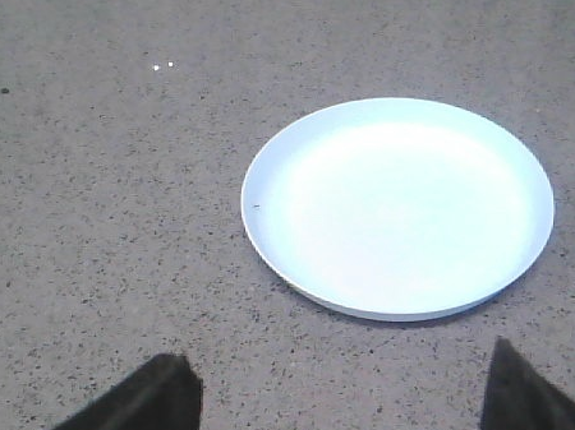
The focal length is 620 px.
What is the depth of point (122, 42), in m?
0.53
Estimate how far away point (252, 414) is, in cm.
30.1
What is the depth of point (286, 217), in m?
0.39
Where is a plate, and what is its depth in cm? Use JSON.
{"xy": [398, 209], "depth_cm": 39.0}
